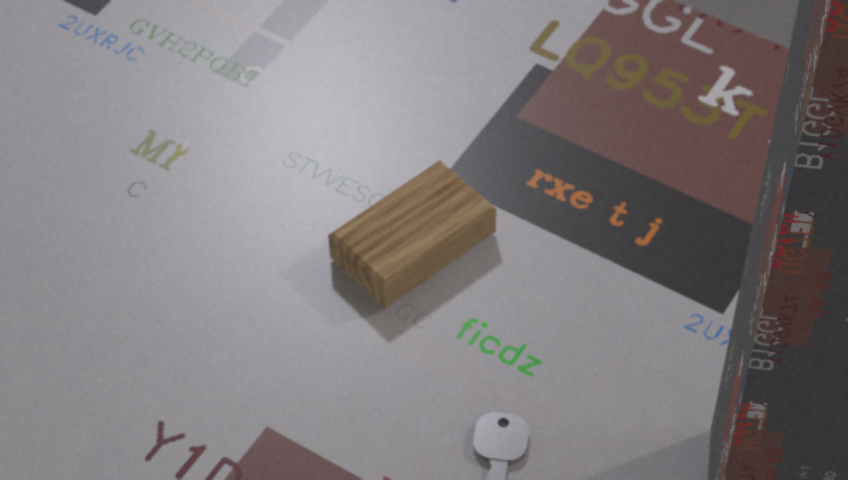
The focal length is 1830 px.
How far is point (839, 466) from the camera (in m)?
0.528
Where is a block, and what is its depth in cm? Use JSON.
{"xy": [412, 233], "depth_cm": 65.5}
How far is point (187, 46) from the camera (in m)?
0.736
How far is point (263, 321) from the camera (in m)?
0.651
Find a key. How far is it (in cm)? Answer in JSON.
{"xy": [500, 442], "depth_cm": 61.5}
